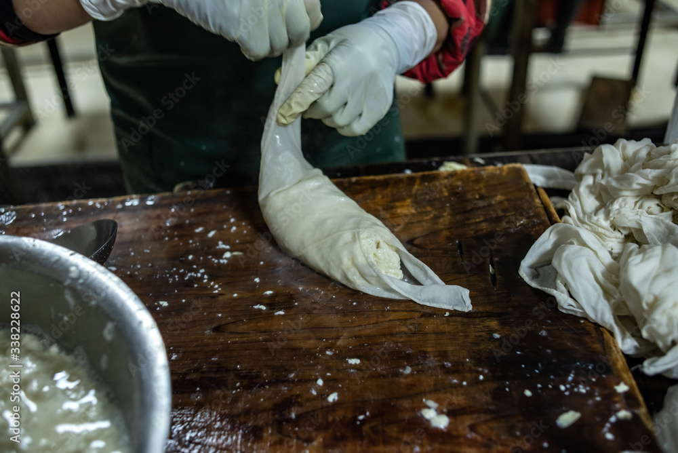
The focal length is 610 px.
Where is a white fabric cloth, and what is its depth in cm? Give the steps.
Position in the image: (335, 217)
Edge pixels: (264, 127), (464, 310)
Size in pixels = √((464 - 264)² + (310 - 127)²) = 271 px
True size ≈ 31.9 cm
Distance from the camera = focal length · true size / size in pixels = 610 · 31.9 / 271 = 71.8 cm
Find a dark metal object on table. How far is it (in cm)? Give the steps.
Position in the image: (90, 239)
Edge pixels: (50, 241), (114, 237)
Size in pixels = √((114 - 50)² + (241 - 237)²) = 64 px
True size ≈ 7.5 cm
Distance from the camera = focal length · true size / size in pixels = 610 · 7.5 / 64 = 71.5 cm
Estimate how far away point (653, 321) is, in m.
0.571
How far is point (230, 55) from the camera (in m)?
0.814
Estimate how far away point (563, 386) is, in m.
0.571
